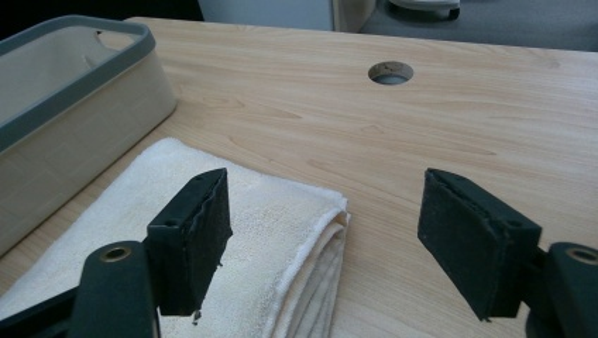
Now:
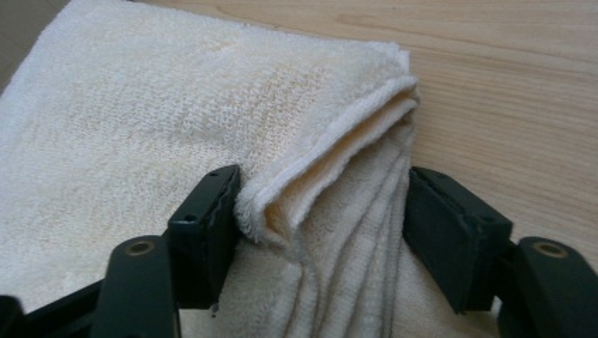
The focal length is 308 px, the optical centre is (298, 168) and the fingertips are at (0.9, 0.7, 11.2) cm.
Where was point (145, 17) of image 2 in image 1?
[206, 162]
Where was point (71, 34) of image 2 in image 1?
[160, 164]
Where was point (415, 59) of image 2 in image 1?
[351, 197]
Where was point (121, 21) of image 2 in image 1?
[192, 162]
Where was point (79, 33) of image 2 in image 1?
[166, 164]
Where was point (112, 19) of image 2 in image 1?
[186, 159]
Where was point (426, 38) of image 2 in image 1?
[358, 184]
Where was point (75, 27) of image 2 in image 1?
[163, 161]
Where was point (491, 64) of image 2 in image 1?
[390, 205]
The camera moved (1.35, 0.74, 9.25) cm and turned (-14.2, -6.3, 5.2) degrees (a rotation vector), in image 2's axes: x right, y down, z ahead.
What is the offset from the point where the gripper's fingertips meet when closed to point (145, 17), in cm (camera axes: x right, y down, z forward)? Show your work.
Same point in image 1: (206, 162)
Lens distortion: small
With the camera's turn undone = (206, 162) rotated by (14.2, 6.3, -5.2) degrees = (236, 92)
Shift in x = 236 - 145 = 91 px
Pixels from centre = 236 - 298 = -62 px
Depth = (focal length * move right - pixels from centre * move ahead) / shift = (308 * 1.35 - (-62) * 9.25) / 91 = (415.8 - (-573.5)) / 91 = 989.3 / 91 = 10.9 cm
Right of the camera = (x - centre x) * depth / focal length = (145 - 298) * 10.9 / 308 = -5.4 cm
Down from the camera = (y - centre y) * depth / focal length = (17 - 168) * 10.9 / 308 = -5.3 cm
From the fingertips = (right, down, depth) - fingertips = (-5.4, -5.3, 10.9) - (0.9, 0.7, 11.2) = (-6.3, -6.0, -0.3) cm
If I closed now, would that point be between the fingertips? no
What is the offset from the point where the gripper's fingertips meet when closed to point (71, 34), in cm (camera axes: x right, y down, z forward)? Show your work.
Same point in image 1: (160, 164)
Lens distortion: small
With the camera's turn undone = (160, 164) rotated by (14.2, 6.3, -5.2) degrees = (192, 99)
Shift in x = 192 - 71 = 121 px
Pixels from centre = 192 - 298 = -106 px
Depth = (focal length * move right - pixels from centre * move ahead) / shift = (308 * 1.35 - (-106) * 9.25) / 121 = (415.8 - (-980.5)) / 121 = 1396.3 / 121 = 11.5 cm
Right of the camera ≈ -8.6 cm
Down from the camera ≈ -5.1 cm
From the fingertips = (right, down, depth) - fingertips = (-8.6, -5.1, 11.5) - (0.9, 0.7, 11.2) = (-9.5, -5.8, 0.3) cm
If I closed now, would that point be between the fingertips? no
